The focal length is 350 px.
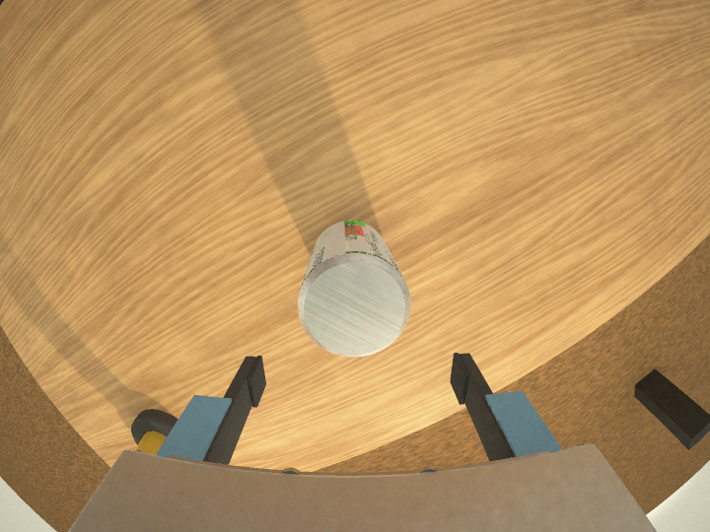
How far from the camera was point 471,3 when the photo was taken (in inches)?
9.65

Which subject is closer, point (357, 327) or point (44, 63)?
point (357, 327)

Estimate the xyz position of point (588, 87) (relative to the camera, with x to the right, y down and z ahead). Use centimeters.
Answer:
(24.2, -18.6, 26.8)

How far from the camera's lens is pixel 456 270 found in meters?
0.319

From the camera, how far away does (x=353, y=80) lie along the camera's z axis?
0.876 feet

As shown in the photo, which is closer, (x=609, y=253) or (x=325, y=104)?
(x=325, y=104)

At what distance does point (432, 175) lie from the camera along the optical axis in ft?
0.962

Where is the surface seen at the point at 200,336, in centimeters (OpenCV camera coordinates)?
(-16.0, 7.3, 33.1)

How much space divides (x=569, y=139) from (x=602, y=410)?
6.462 feet

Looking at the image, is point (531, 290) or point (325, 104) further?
point (531, 290)

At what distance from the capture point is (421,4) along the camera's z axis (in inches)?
9.69

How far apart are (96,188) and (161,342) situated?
18.0cm

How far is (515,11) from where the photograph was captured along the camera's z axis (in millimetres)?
246

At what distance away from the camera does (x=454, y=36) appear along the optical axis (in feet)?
0.840

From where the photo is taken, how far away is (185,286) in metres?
0.314

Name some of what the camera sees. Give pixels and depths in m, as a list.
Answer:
- can [353, 292]: 0.191 m

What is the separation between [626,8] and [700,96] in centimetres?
17.3

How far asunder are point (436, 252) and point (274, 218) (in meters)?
0.150
